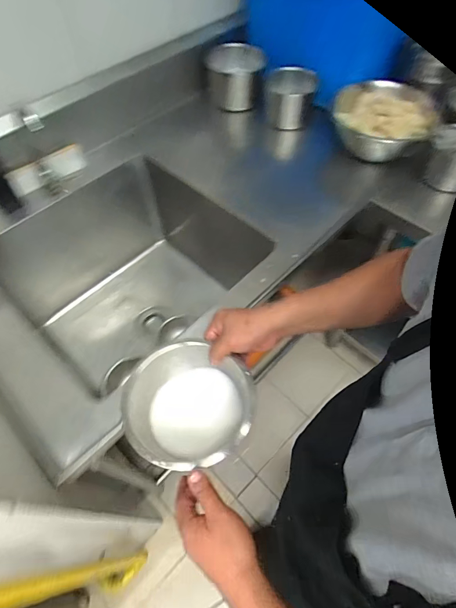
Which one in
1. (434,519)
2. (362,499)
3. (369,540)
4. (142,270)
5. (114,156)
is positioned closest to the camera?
(434,519)

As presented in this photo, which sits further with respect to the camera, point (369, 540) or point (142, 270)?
point (142, 270)

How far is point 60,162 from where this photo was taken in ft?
2.86

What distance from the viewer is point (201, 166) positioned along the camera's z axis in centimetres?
111.4

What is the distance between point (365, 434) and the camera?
0.34m

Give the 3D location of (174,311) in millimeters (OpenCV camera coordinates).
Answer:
(-172, 23, 1141)

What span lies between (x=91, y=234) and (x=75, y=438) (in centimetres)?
68.4

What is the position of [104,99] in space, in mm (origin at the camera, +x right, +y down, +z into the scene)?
(-325, -540, 937)

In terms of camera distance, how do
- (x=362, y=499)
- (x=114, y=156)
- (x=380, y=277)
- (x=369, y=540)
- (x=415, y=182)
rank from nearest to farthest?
(x=369, y=540), (x=362, y=499), (x=380, y=277), (x=415, y=182), (x=114, y=156)

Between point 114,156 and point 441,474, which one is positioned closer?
point 441,474

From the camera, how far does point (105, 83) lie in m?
0.88

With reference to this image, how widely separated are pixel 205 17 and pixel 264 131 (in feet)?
1.13

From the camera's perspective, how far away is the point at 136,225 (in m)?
1.15

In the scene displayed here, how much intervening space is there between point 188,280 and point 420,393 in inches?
37.53

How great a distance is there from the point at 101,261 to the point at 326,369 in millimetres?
928

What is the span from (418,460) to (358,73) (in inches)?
50.48

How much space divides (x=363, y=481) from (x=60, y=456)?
472 millimetres

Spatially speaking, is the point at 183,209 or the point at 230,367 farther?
the point at 183,209

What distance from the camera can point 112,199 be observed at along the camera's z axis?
1035 millimetres

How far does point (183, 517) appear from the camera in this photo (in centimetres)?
40.0

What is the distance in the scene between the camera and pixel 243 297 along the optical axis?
2.411ft

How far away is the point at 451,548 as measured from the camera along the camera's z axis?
0.20 meters

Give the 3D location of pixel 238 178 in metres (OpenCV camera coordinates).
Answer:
(0.027, -0.329, 0.935)
